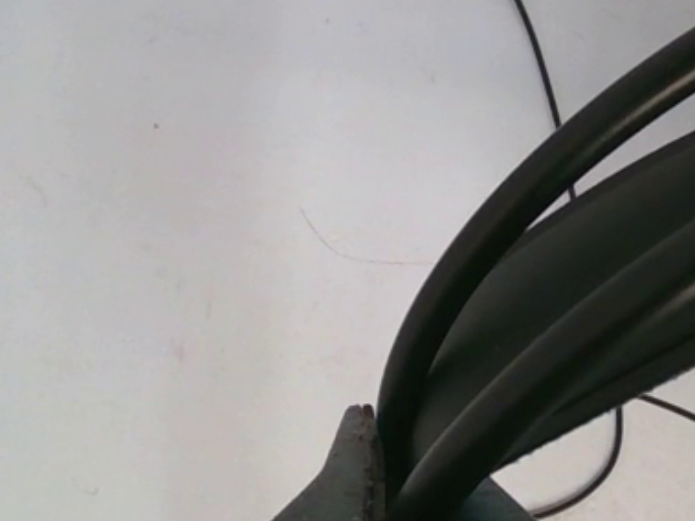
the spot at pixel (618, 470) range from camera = 44.9 cm
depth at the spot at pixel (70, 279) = 46.2 cm
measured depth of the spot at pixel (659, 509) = 44.7 cm
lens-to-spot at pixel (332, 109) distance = 46.9 cm
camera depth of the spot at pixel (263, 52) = 47.2 cm
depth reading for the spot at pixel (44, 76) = 47.1 cm
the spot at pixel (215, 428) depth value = 45.3 cm
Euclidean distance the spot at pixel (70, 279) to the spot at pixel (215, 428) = 11.7 cm
